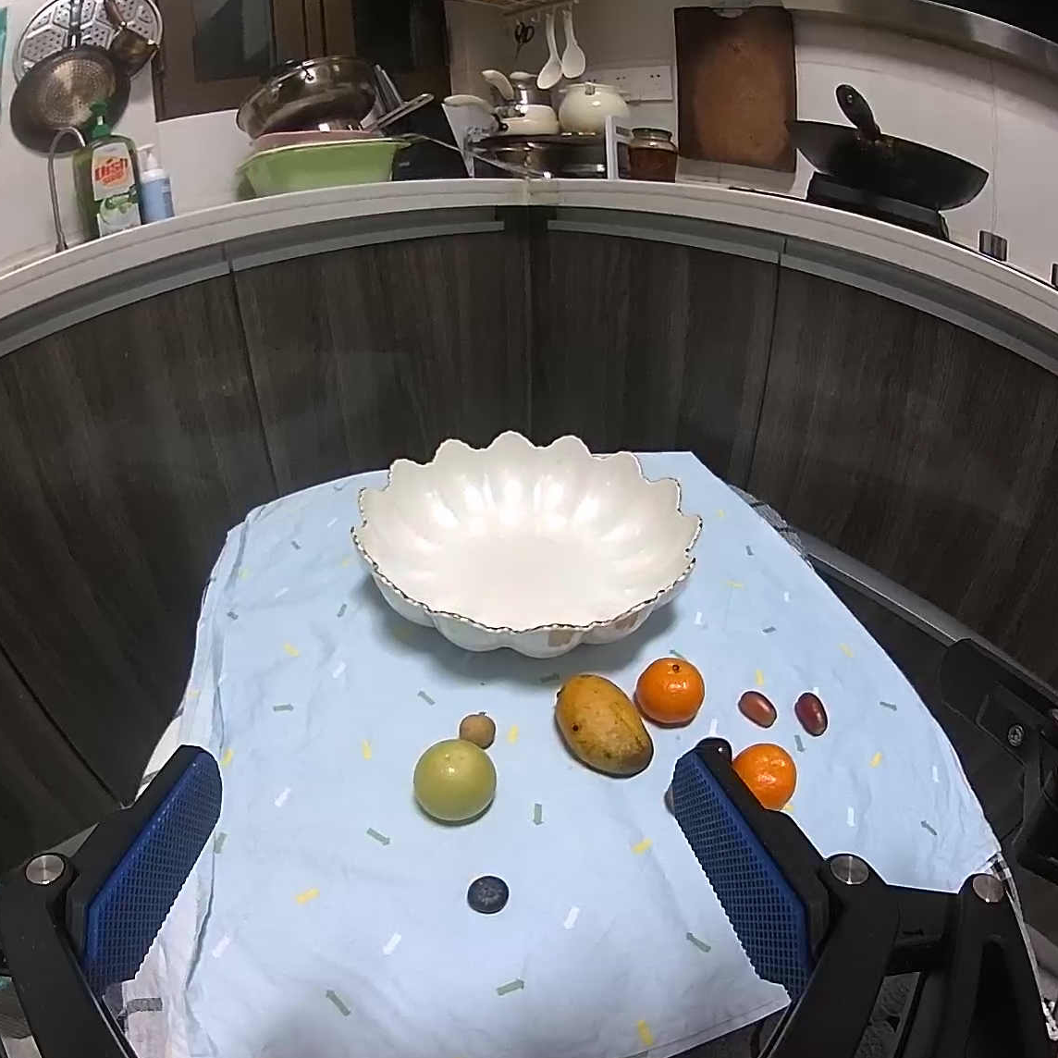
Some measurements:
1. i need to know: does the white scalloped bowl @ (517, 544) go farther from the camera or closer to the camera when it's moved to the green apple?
closer
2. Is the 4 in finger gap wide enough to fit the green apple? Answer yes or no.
Yes.
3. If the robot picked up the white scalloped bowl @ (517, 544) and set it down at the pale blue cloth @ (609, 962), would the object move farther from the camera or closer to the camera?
closer
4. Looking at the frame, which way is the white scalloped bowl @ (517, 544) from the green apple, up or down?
up
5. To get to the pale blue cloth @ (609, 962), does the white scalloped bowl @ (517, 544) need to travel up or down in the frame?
down
